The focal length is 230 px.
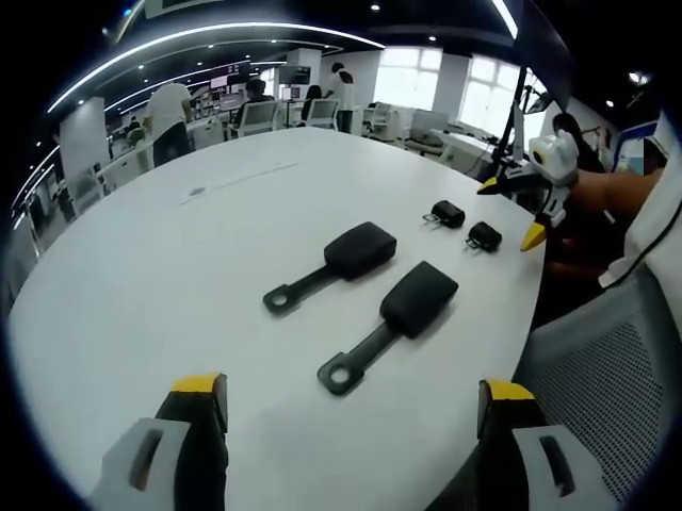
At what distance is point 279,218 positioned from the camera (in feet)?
0.99

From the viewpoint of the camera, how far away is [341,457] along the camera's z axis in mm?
118

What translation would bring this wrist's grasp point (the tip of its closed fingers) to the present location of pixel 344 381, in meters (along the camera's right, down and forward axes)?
(-0.007, 0.027, 0.044)

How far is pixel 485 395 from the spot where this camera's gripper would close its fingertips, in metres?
0.07

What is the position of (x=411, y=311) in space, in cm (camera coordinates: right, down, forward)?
(5.5, 3.6, 19.2)

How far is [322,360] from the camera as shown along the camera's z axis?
0.17 meters

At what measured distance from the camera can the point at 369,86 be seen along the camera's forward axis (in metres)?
3.30

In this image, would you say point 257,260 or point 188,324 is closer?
point 188,324

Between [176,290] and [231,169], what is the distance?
353 mm

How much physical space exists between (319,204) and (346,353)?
0.24m

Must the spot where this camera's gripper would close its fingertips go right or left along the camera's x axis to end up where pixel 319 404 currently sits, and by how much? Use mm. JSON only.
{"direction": "left", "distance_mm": 26}

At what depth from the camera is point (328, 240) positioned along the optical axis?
0.28 meters

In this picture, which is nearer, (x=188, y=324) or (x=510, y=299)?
(x=188, y=324)

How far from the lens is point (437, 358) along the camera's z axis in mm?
182

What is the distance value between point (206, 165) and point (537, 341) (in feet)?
2.43

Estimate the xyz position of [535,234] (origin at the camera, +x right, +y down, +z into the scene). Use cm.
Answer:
(25.6, -4.9, 23.1)

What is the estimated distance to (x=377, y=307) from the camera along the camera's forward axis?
216 millimetres

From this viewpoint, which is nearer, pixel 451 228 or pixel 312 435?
pixel 312 435

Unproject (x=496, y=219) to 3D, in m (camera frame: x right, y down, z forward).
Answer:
(0.311, -0.108, 0.400)

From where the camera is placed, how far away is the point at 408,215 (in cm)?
34.7

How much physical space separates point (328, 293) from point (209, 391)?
157 millimetres

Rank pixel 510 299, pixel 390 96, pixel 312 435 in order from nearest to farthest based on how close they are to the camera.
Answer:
1. pixel 312 435
2. pixel 510 299
3. pixel 390 96

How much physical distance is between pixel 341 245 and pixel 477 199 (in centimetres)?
40.8

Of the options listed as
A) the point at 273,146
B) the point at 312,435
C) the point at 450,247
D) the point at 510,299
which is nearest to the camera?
the point at 312,435

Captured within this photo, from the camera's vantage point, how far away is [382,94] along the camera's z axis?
3399 millimetres

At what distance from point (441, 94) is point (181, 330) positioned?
4.41 metres

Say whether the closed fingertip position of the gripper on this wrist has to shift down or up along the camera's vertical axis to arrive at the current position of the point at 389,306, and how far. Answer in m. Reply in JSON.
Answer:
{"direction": "up", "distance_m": 0.027}
